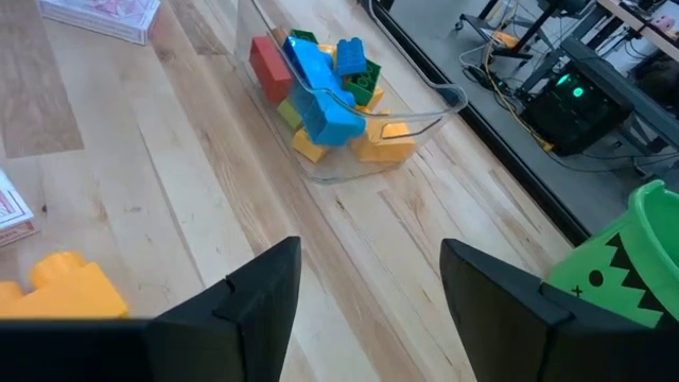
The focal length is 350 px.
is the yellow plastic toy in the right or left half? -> Left.
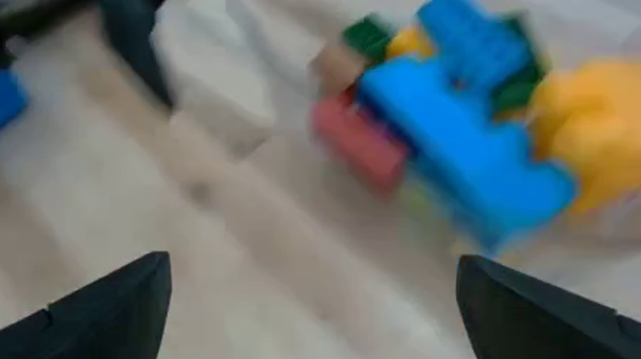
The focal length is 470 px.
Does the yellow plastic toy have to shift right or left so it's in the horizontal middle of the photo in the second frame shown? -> Left.
